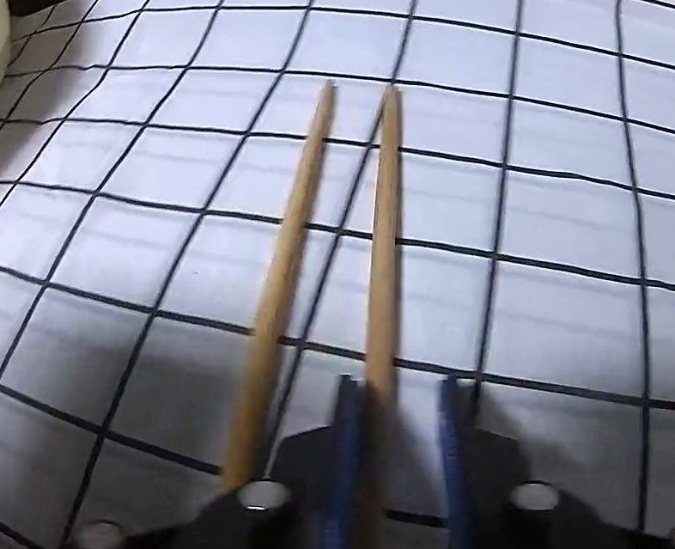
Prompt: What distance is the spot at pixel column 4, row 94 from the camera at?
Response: 0.235 metres.

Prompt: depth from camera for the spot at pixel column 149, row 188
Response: 0.180 metres.

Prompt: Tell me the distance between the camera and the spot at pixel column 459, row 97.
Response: 0.192 metres.

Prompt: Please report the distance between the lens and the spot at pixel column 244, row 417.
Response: 0.127 metres.

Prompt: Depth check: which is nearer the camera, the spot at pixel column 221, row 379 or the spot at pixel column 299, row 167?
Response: The spot at pixel column 221, row 379.

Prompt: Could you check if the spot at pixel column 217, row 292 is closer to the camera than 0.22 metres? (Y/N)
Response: Y.

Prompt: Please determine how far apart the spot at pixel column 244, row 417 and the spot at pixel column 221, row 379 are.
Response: 0.015 metres.

